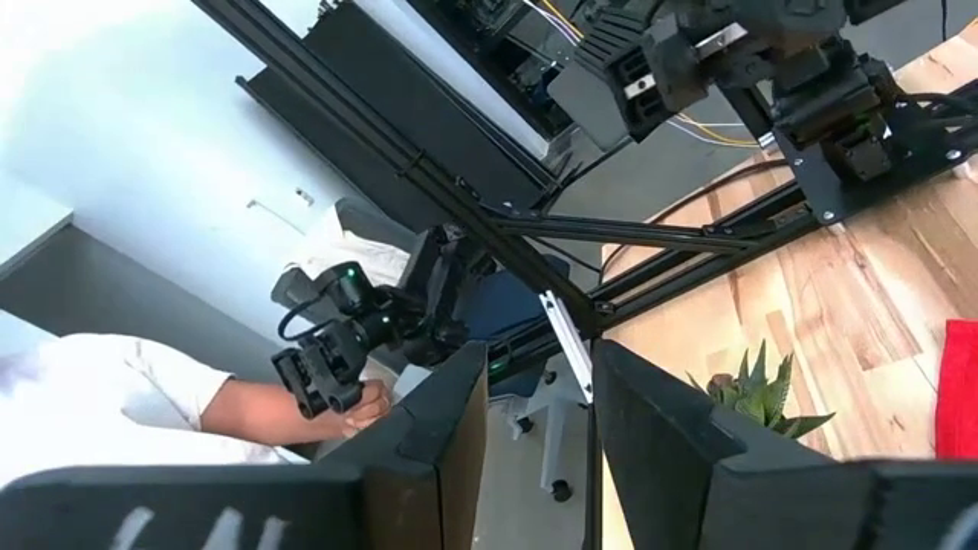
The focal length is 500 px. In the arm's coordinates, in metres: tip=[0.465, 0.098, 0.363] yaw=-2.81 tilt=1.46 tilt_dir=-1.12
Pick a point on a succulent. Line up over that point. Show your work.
Succulent: at (755, 396)
Where the gripper would land: below the picture
Gap right in the picture ≈ -0.003 m
Gap up in the picture ≈ 0.183 m
Picture right, in the arm's axes = (cos(yaw), sin(yaw)) = (cos(-2.81), sin(-2.81)) = (-0.946, -0.326)
Picture up, in the arm's axes = (-sin(yaw), cos(yaw)) = (0.326, -0.946)
Move = gap right * picture right + gap up * picture up = -0.003 * (-0.946, -0.326) + 0.183 * (0.326, -0.946) = (0.062, -0.172) m
Target = tip + move = (0.465, 0.098) + (0.062, -0.172) = (0.527, -0.074) m
Distance to move = sqrt(0.062^2 + (-0.172)^2) = 0.183 m
Lined up before moving (within 0.02 m)? 0.183 >= 0.02, so no
